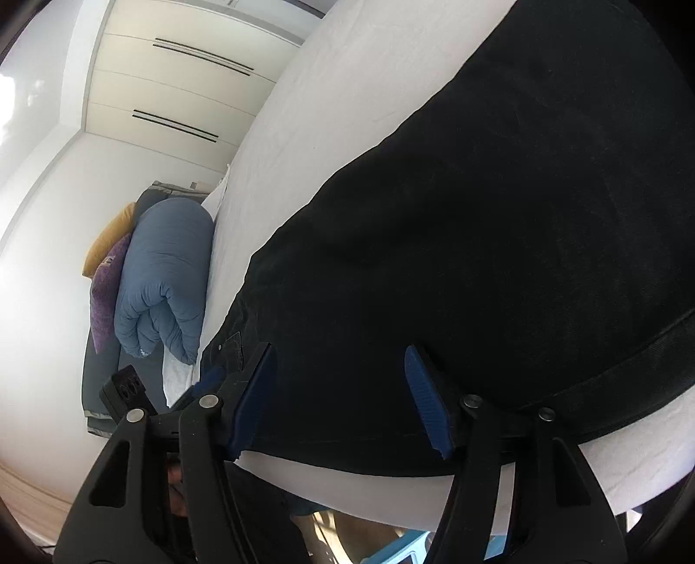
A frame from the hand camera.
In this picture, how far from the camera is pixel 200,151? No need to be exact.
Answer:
~262 centimeters.
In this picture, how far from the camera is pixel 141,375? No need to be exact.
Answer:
~136 centimeters.
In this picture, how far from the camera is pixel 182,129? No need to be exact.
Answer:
~229 centimeters.
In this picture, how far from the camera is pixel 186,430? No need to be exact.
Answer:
~6 centimeters.
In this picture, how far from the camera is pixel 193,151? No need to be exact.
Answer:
~258 centimeters.
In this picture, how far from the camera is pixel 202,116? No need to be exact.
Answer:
~227 centimeters.
